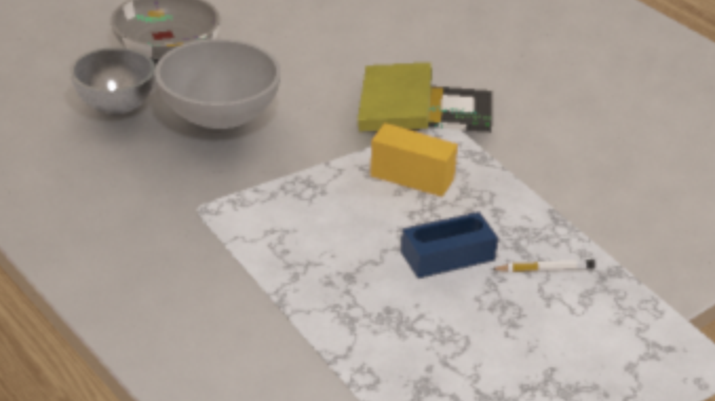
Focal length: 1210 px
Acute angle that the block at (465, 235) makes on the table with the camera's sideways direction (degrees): 21 degrees
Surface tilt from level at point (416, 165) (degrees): 89 degrees
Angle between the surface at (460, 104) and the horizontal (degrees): 0 degrees
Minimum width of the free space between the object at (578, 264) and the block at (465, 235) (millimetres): 13 mm
